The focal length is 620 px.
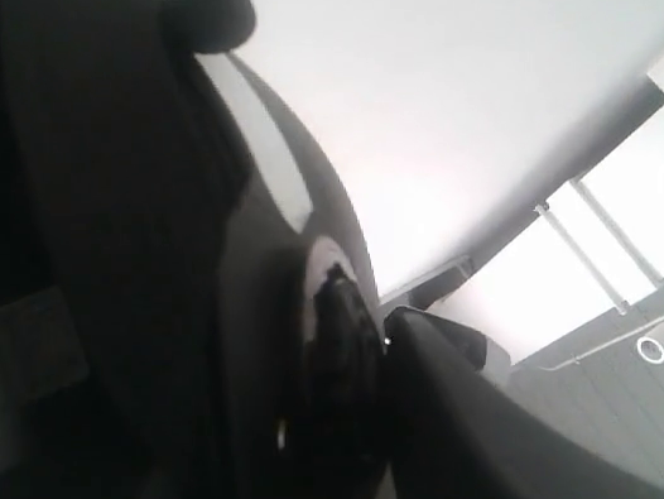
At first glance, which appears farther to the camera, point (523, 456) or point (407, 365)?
point (407, 365)

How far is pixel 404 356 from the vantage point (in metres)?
0.10

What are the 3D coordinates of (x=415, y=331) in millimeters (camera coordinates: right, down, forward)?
(15, 14, 109)

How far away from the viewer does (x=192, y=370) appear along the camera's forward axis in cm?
8.7

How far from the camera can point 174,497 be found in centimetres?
6.8

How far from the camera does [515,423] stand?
0.08 metres

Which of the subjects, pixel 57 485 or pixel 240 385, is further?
pixel 240 385

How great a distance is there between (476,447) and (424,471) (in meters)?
0.02

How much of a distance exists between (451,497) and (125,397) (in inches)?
1.79

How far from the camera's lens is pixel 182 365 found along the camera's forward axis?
0.09 m

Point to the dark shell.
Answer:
(124, 205)

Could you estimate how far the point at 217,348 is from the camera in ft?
0.29

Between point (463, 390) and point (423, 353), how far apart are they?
0.01 meters

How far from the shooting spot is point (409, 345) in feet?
0.34

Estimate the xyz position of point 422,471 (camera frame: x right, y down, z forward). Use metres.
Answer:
(0.013, 0.032, 0.091)

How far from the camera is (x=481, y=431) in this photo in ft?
0.25
